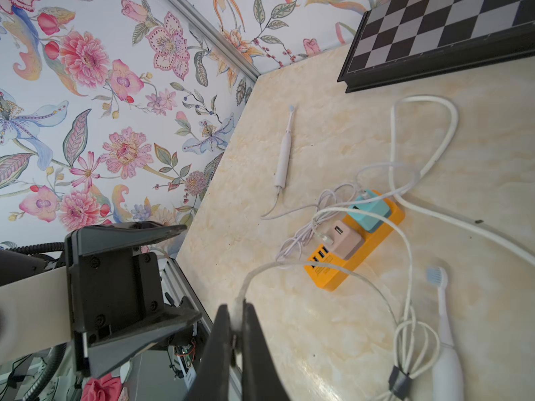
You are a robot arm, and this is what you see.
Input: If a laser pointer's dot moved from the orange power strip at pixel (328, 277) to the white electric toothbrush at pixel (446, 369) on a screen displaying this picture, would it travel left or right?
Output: Right.
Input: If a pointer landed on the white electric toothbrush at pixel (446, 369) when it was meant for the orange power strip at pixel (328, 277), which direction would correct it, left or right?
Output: Left.
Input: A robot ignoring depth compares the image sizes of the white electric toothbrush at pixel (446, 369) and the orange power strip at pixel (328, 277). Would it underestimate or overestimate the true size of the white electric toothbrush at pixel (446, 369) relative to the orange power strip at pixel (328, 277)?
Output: Overestimate.
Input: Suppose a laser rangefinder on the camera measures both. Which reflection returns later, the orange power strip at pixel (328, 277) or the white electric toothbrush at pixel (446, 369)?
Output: The orange power strip.
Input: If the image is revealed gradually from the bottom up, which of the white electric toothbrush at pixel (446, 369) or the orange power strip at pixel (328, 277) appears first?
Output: The white electric toothbrush.
